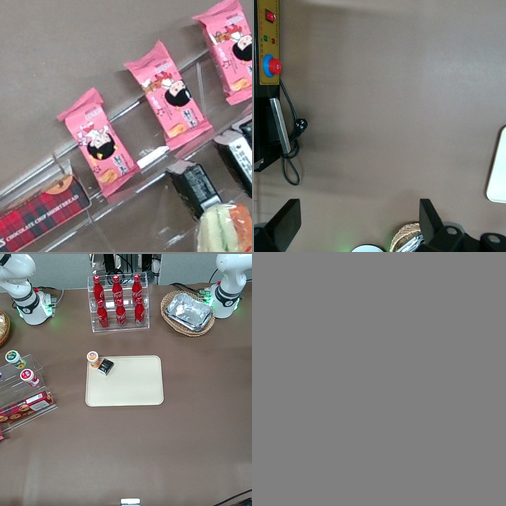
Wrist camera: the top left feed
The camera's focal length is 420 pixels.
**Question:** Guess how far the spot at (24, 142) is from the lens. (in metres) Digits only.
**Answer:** 0.561

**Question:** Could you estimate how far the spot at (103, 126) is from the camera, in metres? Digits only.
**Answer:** 0.508

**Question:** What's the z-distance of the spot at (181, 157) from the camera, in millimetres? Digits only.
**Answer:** 546

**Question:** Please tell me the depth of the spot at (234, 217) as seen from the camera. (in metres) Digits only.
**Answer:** 0.423

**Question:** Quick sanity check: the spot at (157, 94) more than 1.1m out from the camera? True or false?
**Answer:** false

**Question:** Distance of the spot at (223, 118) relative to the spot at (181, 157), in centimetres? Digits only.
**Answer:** 9.3

